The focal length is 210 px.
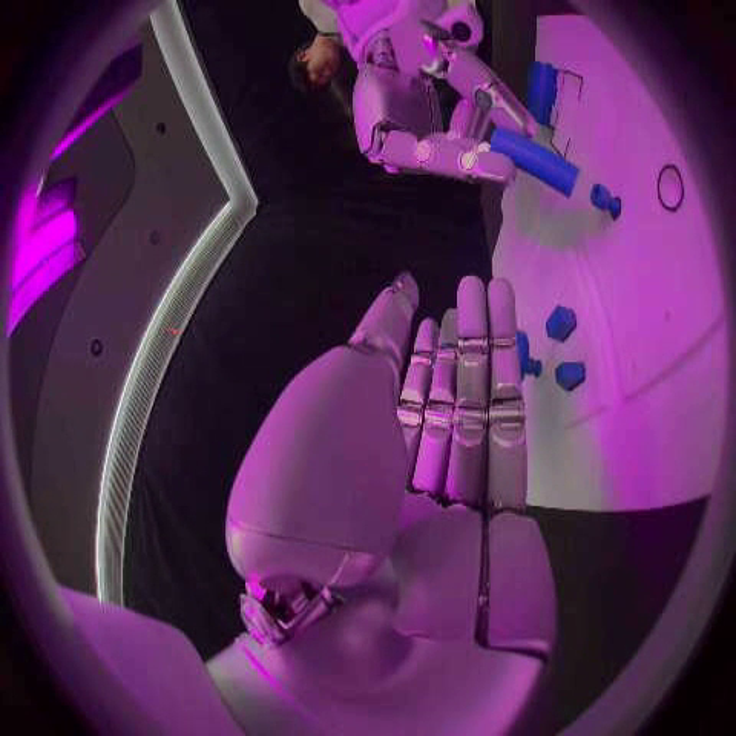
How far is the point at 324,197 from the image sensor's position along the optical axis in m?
1.096

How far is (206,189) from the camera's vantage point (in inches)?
37.80

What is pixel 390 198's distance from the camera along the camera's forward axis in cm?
93.8

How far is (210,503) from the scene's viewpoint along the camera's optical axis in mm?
667

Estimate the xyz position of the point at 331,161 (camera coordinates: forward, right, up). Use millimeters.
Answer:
(1010, -230, 995)

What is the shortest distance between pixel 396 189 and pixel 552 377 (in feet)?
3.687

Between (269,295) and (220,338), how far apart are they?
347 millimetres

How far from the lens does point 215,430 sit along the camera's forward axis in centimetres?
76.7

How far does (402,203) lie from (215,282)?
1.243 m

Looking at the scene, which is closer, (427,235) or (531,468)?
(531,468)

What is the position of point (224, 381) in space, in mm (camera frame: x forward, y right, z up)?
(835, -686, -53)

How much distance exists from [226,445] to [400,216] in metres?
1.137

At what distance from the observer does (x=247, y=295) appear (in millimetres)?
975

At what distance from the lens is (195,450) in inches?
29.90

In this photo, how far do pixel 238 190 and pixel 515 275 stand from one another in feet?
5.781

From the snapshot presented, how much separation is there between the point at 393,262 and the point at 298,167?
3.131ft

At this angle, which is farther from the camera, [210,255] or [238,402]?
[210,255]

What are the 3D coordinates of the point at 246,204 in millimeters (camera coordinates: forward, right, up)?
(1223, -939, 987)

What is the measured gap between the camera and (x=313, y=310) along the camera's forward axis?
81.8 cm

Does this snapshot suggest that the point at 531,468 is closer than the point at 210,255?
Yes

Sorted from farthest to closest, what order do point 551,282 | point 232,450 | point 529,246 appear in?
point 232,450 → point 529,246 → point 551,282

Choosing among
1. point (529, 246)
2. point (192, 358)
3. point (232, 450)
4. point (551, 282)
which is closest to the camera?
point (551, 282)

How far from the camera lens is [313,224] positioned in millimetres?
1018
